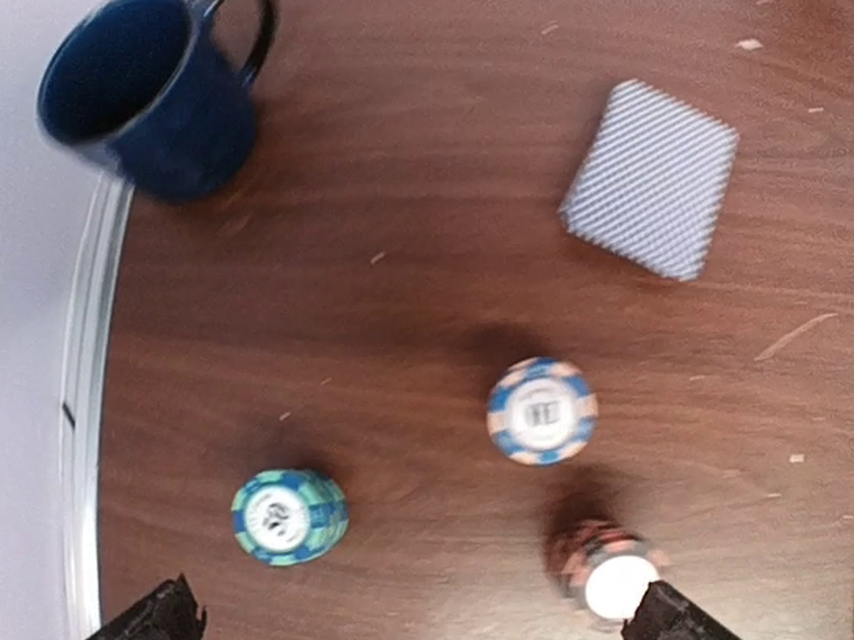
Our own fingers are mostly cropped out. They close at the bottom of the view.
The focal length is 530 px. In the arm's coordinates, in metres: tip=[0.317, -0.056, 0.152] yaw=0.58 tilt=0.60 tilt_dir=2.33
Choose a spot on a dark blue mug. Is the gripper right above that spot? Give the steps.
Dark blue mug: at (135, 96)
Where the gripper would land: (450, 515)
Gap right in the image ~ -0.167 m
Gap up in the image ~ 0.212 m
Image right, in the arm's axes = (cos(yaw), sin(yaw)) = (cos(0.58), sin(0.58)) = (0.836, 0.548)
Image up, in the arm's axes = (-sin(yaw), cos(yaw)) = (-0.548, 0.836)
Move = gap right * image right + gap up * image up = -0.167 * (0.836, 0.548) + 0.212 * (-0.548, 0.836) = (-0.256, 0.086) m
Target = tip + move = (0.317, -0.056) + (-0.256, 0.086) = (0.061, 0.030) m
Distance to move = sqrt((-0.256)**2 + 0.086**2) = 0.270 m
Lined up (within 0.02 m)? 0.270 >= 0.02, so no
